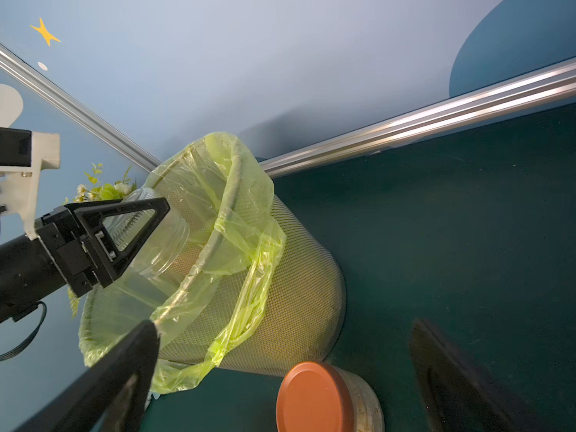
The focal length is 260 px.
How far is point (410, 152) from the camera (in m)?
0.49
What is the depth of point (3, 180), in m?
0.22
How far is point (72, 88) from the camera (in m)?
0.65
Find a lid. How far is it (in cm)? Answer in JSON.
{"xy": [314, 399], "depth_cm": 26.9}
